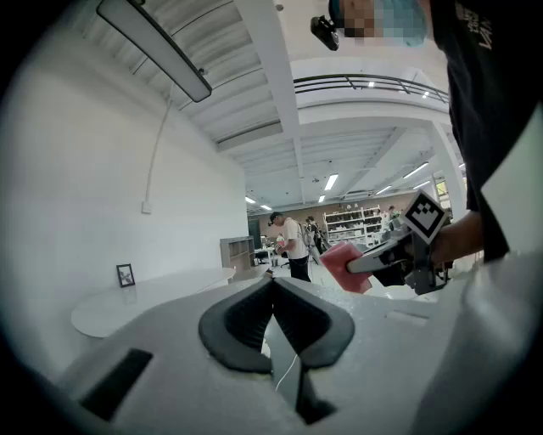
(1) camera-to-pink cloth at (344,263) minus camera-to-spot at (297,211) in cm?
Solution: About -499cm
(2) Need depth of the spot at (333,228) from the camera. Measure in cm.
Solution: About 488cm
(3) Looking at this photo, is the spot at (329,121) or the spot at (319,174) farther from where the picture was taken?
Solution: The spot at (319,174)
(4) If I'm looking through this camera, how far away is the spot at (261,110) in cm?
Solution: About 147cm
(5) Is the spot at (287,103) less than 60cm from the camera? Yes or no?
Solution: No
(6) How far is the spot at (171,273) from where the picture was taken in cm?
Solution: About 97cm
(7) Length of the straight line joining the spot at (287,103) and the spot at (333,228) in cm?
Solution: About 474cm
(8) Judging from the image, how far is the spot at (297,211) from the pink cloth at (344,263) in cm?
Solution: About 508cm
